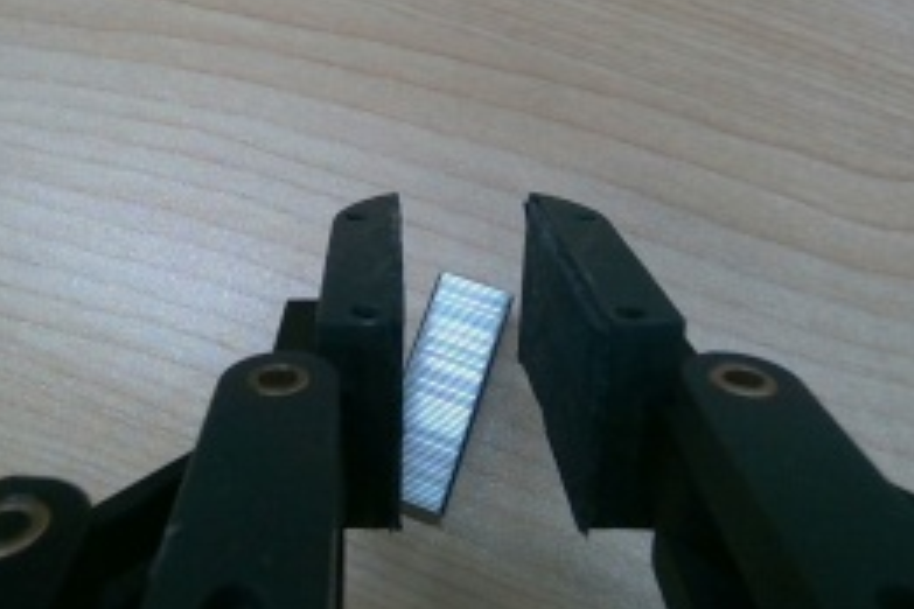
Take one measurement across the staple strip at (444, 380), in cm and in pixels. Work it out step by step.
True span ≈ 3.5 cm
Opposite edges: (405, 508), (475, 284)
Apparent span = √((475 − 405)² + (508 − 284)²) = 235 px
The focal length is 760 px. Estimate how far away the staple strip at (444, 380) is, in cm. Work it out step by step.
Depth = focal length × true span / apparent span = 760 × 3.5 / 235 = 11.3 cm
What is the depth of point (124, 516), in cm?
6.2
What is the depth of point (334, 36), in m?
0.154
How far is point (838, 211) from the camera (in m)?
0.134
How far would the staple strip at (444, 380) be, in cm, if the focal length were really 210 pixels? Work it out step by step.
Depth = focal length × true span / apparent span = 210 × 3.5 / 235 = 3.1 cm
